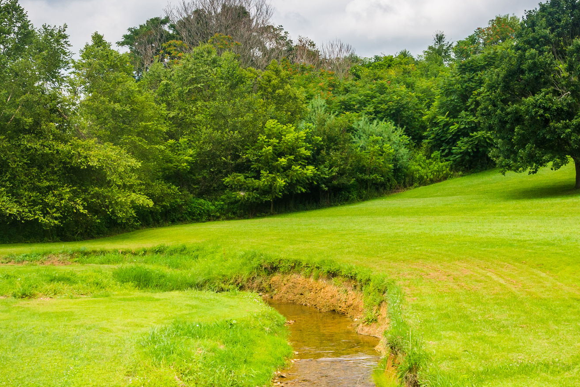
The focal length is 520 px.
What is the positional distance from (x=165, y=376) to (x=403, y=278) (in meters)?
10.0

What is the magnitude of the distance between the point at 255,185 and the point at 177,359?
135 ft

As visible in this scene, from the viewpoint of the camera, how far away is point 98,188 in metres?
38.2

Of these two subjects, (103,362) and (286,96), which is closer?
(103,362)

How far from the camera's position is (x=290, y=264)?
24487mm

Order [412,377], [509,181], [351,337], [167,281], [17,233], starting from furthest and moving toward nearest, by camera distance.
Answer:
[509,181] → [17,233] → [167,281] → [351,337] → [412,377]

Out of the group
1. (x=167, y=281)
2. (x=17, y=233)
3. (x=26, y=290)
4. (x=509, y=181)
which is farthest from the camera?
(x=509, y=181)

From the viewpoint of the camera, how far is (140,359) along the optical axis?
11.4 metres

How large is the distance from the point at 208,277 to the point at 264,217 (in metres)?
26.2

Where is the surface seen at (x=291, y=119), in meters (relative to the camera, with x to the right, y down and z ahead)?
(0.31, -8.47, 59.25)

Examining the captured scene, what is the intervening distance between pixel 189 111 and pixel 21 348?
1723 inches

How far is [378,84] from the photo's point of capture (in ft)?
257

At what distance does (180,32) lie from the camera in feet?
262

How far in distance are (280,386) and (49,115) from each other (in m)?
31.7

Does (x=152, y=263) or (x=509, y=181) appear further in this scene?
(x=509, y=181)

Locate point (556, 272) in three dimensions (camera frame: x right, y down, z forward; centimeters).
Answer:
(881, 259, 1668)

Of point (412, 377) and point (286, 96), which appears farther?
point (286, 96)

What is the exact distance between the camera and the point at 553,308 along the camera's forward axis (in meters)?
12.8

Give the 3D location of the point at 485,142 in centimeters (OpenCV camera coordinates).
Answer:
(2505, -651, 6471)

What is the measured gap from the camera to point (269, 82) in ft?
195

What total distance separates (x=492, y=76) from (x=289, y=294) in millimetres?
30830

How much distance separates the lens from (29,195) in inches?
1382

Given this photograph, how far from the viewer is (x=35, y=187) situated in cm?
3615
